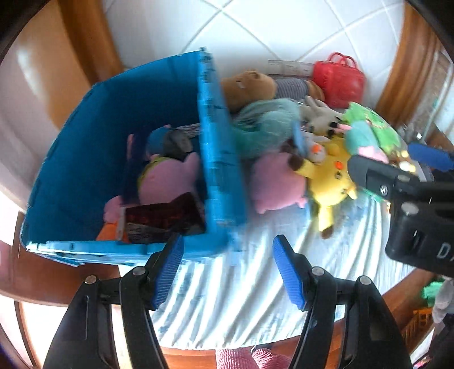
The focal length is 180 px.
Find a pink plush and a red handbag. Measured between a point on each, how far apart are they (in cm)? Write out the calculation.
Pink plush: pixel (276, 187), depth: about 39.8 cm
Red handbag: pixel (341, 81), depth: about 54.8 cm
Gap across the image: about 64.2 cm
Depth gap = 54.8 - 39.8 = 15.0 cm
Straight-line distance = sqrt(gap across the image^2 + depth gap^2) = sqrt(64.2^2 + 15.0^2) = 65.9 cm
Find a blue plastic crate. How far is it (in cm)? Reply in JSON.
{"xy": [177, 90], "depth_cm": 52.5}
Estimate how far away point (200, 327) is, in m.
0.332
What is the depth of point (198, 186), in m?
0.473
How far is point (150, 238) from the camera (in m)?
0.338
